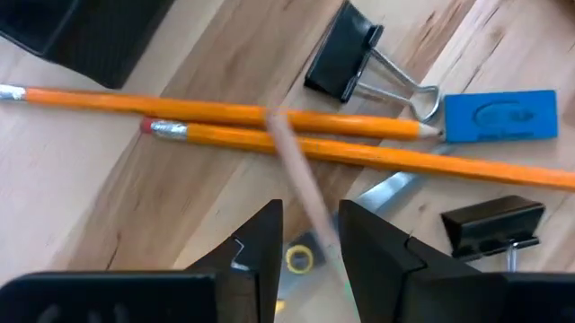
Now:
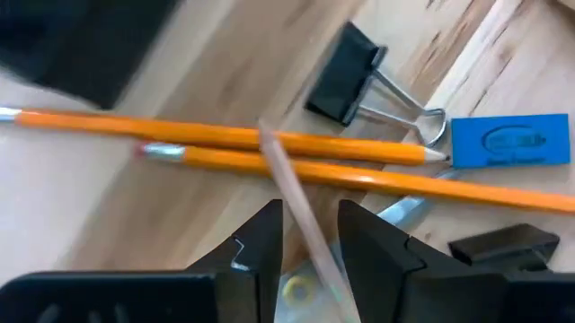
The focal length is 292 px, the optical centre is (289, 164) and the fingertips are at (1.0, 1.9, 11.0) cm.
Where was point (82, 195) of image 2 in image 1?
[89, 171]
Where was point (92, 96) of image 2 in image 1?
[97, 75]
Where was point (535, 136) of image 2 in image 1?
[523, 112]
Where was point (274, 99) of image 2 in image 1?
[274, 77]
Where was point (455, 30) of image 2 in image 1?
[449, 10]
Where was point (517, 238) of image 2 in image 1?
[505, 208]
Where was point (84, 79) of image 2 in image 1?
[92, 58]
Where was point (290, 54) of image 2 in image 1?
[288, 35]
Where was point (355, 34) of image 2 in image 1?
[352, 13]
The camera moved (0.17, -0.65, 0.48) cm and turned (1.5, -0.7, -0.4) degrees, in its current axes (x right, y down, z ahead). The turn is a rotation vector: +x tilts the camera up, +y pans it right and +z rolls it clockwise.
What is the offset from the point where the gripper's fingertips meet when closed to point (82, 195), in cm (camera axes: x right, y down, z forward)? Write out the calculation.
Match in image 1: (89, 171)
Lens distortion: small
Without the rotation = (89, 171) rotated by (-1.5, 0.7, 0.4) degrees = (94, 177)
Disparity in y = 177 - 195 = -18 px
Pixels from centre = 177 - 164 = 13 px
Depth = (focal length * move down - pixels from centre * move ahead) / disparity = (292 * (-0.65) - 13 * 0.48) / (-18) = (-189.8 - 6.24) / (-18) = -196.04 / (-18) = 10.9 cm
Right of the camera = (x - centre x) * depth / focal length = (82 - 289) * 10.9 / 292 = -7.7 cm
Down from the camera = (y - centre y) * depth / focal length = (195 - 164) * 10.9 / 292 = 1.2 cm
Offset = (right, down, depth) - fingertips = (-7.7, 1.2, 10.9) - (1.0, 1.9, 11.0) = (-8.7, -0.7, -0.1) cm
Between the fingers? no
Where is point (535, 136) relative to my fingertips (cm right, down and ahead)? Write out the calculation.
Match in image 1: (523, 112)
Lens distortion: small
Without the rotation = (523, 112) rotated by (-1.5, 0.7, 0.4) degrees = (528, 121)
Disparity in y = 121 - 136 = -15 px
Pixels from centre = 121 - 164 = -43 px
Depth = (focal length * move down - pixels from centre * move ahead) / disparity = (292 * (-0.65) - (-43) * 0.48) / (-15) = (-189.8 - (-20.64)) / (-15) = -169.16 / (-15) = 11.3 cm
Right of the camera = (x - centre x) * depth / focal length = (535 - 289) * 11.3 / 292 = 9.5 cm
Down from the camera = (y - centre y) * depth / focal length = (136 - 164) * 11.3 / 292 = -1.1 cm
Offset = (right, down, depth) - fingertips = (9.5, -1.1, 11.3) - (1.0, 1.9, 11.0) = (8.5, -3.0, 0.3) cm
Between the fingers? no
